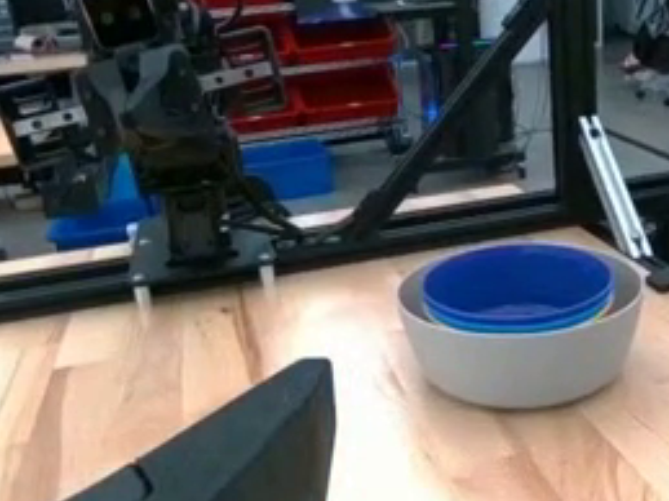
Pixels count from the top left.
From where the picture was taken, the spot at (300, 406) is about 9.3 cm away.
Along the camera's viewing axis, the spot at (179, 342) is 64.7 cm out.
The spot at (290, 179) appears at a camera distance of 394.2 cm.
